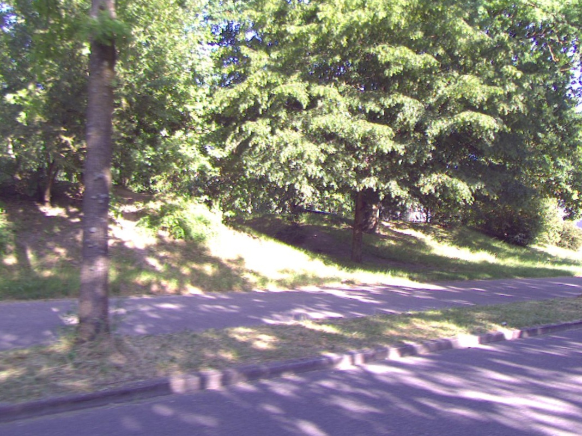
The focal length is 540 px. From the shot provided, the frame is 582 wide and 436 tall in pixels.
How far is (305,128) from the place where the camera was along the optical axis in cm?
1430

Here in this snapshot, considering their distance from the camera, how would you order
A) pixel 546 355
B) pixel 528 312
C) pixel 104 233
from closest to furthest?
1. pixel 104 233
2. pixel 546 355
3. pixel 528 312

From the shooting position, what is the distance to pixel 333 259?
58.4 feet

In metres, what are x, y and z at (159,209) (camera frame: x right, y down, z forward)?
(-3.46, -0.21, 13.99)

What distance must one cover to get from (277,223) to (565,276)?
13.2 metres

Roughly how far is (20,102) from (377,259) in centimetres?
1267

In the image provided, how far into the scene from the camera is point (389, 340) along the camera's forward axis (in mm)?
7507

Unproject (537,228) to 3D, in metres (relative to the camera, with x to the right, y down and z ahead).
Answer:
(14.54, 0.60, 32.32)

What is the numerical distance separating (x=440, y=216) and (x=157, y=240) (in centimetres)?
2144

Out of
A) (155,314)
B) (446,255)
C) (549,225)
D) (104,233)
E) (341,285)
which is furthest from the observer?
(549,225)

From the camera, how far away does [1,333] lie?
693 centimetres

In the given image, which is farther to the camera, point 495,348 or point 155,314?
point 155,314

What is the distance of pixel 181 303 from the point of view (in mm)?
9829

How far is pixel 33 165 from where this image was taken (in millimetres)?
13473

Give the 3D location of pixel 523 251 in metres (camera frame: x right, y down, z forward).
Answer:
(11.91, 1.69, 27.99)

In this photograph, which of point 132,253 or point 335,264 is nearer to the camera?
point 132,253

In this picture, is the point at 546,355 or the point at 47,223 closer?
the point at 546,355

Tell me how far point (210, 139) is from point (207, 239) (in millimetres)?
2889

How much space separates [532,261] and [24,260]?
21.2 metres

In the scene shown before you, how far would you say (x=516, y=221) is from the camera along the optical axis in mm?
31296

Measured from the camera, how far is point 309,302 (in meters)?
10.7

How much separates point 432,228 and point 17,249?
22.0 m

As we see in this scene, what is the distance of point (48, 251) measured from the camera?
11814 millimetres
